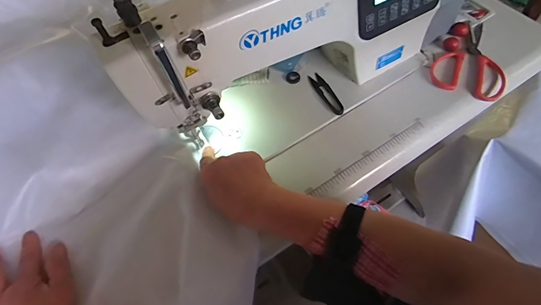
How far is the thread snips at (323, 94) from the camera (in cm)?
59.2
